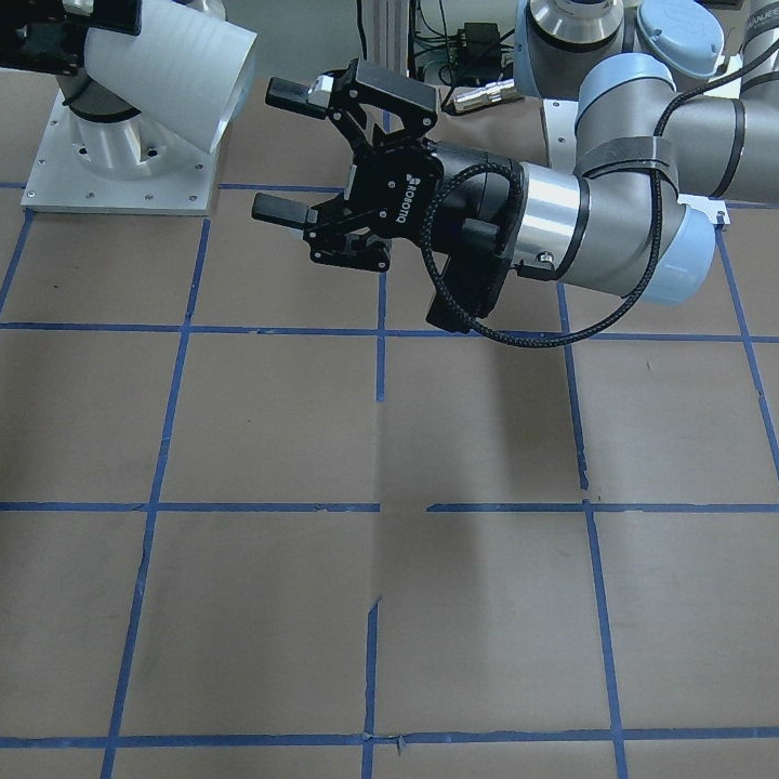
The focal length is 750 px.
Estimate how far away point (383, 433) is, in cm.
89.9
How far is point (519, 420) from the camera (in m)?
0.915
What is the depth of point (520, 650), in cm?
78.0
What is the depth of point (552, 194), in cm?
51.1
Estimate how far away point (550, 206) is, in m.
0.509
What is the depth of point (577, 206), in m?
0.514
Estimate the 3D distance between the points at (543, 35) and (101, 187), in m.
0.629
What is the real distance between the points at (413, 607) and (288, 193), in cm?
61.8
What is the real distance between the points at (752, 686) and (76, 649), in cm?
68.8
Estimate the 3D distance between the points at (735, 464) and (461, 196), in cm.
56.8
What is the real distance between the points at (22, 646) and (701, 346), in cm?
85.7
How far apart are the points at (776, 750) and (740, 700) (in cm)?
5.3
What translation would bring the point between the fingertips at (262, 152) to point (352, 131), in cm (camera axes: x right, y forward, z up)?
6.3, -2.8, 0.4
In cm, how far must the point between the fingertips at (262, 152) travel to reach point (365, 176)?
7.1
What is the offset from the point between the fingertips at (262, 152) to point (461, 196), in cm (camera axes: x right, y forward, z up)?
13.3, -0.8, -3.2
